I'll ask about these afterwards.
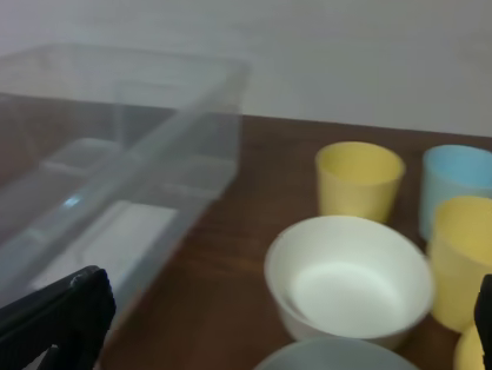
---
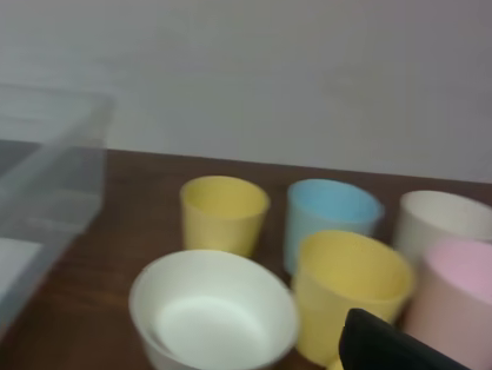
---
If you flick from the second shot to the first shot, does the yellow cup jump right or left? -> Right
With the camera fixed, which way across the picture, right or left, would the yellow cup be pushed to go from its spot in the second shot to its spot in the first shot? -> Right
